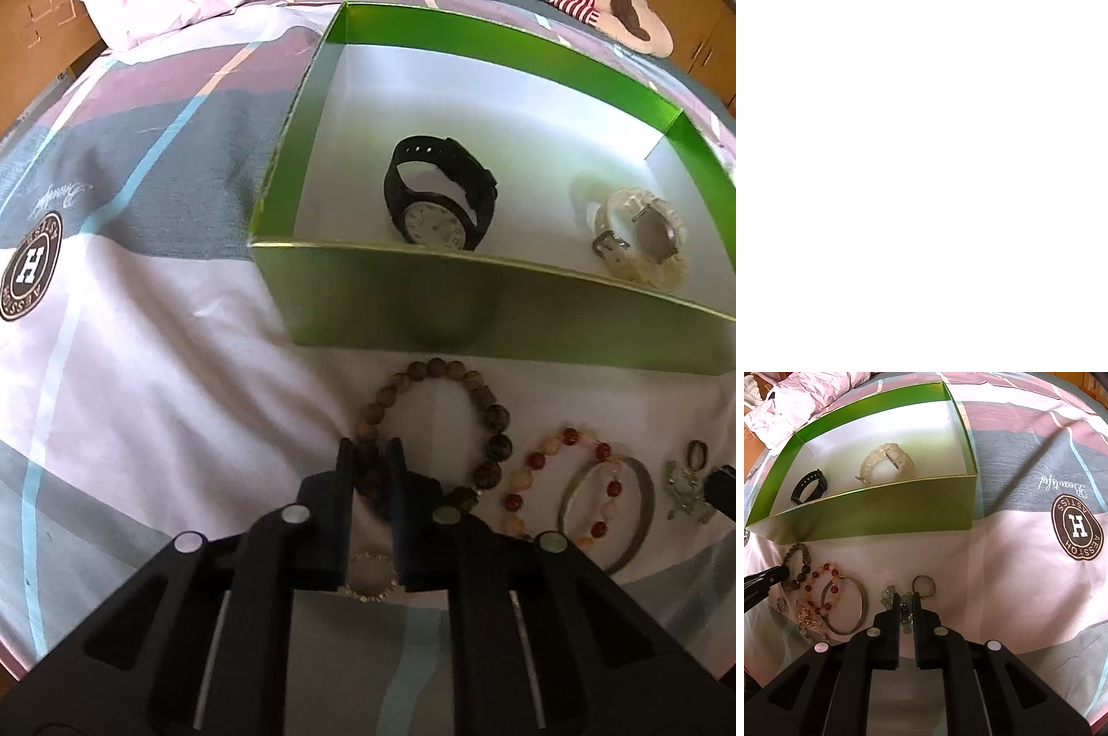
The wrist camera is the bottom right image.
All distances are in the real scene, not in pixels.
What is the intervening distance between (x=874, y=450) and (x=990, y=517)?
150 millimetres

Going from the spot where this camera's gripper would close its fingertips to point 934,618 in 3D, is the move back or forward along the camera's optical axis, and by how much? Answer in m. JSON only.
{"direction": "back", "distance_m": 0.035}

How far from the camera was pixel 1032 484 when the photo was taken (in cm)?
14.6

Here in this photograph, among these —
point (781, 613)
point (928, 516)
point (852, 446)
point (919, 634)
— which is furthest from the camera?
point (852, 446)

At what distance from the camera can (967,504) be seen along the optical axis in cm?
11.5

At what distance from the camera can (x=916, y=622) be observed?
88 mm

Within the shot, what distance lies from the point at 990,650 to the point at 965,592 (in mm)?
74

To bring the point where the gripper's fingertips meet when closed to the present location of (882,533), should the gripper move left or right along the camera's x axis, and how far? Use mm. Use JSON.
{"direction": "left", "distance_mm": 30}

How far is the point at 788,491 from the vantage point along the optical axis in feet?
0.682

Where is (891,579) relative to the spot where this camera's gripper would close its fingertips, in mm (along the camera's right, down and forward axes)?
(-18, -14, 25)

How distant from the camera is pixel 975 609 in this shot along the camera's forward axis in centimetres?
13.4

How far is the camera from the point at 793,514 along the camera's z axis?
116 mm

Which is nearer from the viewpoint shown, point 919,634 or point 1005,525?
point 919,634

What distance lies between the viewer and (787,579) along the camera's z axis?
17.5cm

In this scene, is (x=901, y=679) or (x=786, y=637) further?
(x=786, y=637)

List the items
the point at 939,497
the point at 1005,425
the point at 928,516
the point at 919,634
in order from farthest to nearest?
the point at 1005,425, the point at 928,516, the point at 939,497, the point at 919,634

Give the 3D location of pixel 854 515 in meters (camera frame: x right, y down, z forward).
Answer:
(-0.058, -0.031, 0.130)

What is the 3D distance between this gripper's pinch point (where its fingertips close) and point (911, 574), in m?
0.030

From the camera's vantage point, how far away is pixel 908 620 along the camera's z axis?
133 millimetres

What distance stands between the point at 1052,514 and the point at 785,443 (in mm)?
729

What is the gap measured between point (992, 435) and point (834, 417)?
247 mm

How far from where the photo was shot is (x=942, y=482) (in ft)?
0.306

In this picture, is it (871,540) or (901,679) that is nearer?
(901,679)

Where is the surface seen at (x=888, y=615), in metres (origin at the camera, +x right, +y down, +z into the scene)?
(-0.021, 0.035, 0.093)

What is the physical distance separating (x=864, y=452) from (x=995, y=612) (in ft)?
0.884

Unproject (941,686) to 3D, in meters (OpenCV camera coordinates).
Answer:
(0.017, 0.115, 0.117)

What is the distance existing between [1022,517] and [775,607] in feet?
1.068
